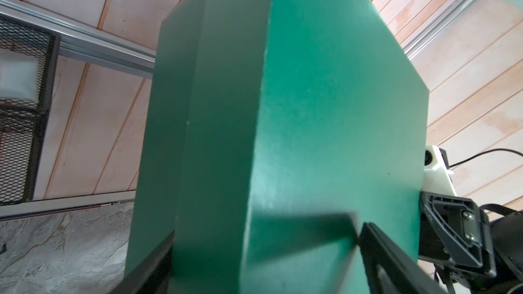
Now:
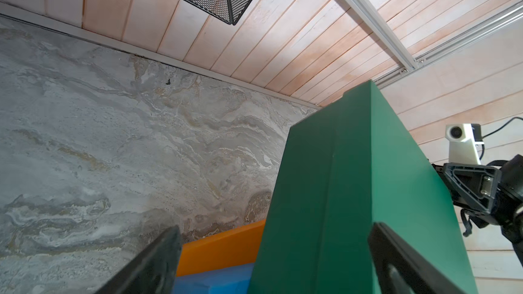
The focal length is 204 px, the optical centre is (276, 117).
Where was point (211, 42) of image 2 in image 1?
[80, 169]
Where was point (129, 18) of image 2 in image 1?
out of view
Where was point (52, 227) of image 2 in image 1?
out of view
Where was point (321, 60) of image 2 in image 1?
hidden
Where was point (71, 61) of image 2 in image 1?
out of view
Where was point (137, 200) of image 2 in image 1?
out of view
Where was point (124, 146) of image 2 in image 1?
out of view
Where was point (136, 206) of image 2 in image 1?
out of view
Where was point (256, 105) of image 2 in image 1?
hidden
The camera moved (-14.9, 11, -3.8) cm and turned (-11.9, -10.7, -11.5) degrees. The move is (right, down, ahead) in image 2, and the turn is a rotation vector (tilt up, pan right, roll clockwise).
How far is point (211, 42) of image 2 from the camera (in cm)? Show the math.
Same point in image 1: (80, 169)
Lens distortion: small
With the camera's turn undone = (80, 169) rotated by (11.9, 10.7, 11.5) degrees = (143, 91)
Shift in x = 143 - 211 = -68 px
Pixels from centre = 143 - 276 = -133 px
Depth = (focal length * move right - pixels from centre * move ahead) / shift = (204 * (-14.9) - (-133) * (-3.8)) / (-68) = (-3039.6 - 505.4) / (-68) = -3545 / (-68) = 52.1 cm
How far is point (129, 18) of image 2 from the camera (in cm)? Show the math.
Same point in image 1: out of view, so can't triangulate
Depth ~ 41.3 cm
